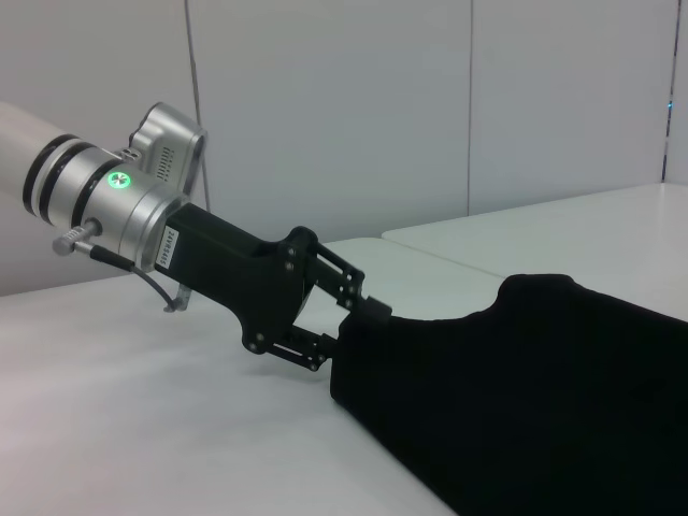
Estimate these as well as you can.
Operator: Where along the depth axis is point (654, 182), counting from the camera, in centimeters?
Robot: 115.7 centimeters
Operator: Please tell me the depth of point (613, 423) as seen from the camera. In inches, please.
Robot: 14.7 inches
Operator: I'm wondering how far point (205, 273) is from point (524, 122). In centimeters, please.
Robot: 72.2 centimeters
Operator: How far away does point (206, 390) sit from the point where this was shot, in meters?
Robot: 0.443 meters
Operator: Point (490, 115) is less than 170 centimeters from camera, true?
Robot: yes
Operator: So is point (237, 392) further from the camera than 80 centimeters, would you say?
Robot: no
